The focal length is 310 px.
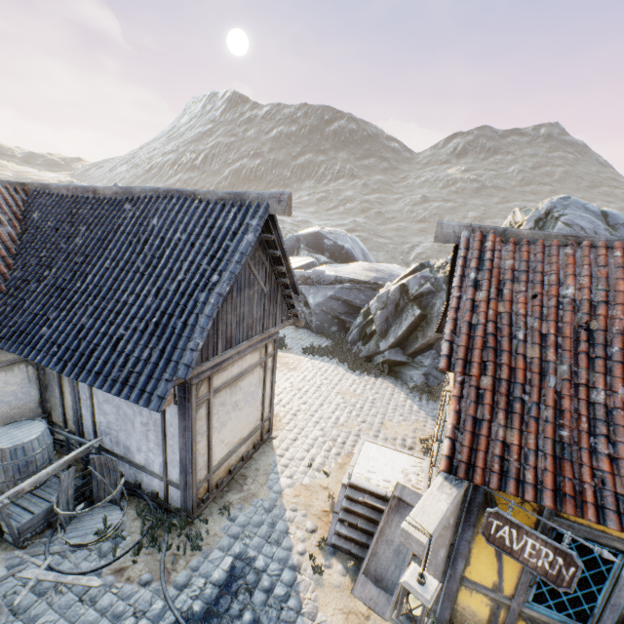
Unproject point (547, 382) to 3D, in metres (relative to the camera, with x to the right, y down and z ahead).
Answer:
(2.97, 0.89, 3.93)

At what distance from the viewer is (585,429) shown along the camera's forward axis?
3.62m

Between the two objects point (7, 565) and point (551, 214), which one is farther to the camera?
point (551, 214)

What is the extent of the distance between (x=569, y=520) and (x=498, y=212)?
7343cm

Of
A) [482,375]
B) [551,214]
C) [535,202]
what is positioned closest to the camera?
[482,375]

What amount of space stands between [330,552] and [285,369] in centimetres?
742

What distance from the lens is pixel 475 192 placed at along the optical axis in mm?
72500

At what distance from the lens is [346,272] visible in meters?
22.9

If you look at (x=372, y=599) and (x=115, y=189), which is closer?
(x=372, y=599)

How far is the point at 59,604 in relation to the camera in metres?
4.53

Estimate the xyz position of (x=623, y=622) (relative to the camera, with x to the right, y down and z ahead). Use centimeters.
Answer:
(367, 366, 368)

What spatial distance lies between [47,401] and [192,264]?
5.09m

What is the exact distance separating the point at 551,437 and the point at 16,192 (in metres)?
12.1

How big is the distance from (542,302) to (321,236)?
2448 centimetres

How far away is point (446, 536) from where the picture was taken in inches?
163

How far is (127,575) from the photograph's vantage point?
4.97m

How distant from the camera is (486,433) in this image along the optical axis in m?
3.76

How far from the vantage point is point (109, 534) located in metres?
5.51

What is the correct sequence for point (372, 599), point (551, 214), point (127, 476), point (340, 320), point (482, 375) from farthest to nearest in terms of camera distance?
point (340, 320), point (551, 214), point (127, 476), point (372, 599), point (482, 375)

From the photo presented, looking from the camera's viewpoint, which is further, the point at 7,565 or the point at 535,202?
the point at 535,202

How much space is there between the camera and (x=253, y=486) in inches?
271

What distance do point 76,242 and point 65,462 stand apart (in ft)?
14.3

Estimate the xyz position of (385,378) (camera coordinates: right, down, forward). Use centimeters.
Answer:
(297, 269, 1257)
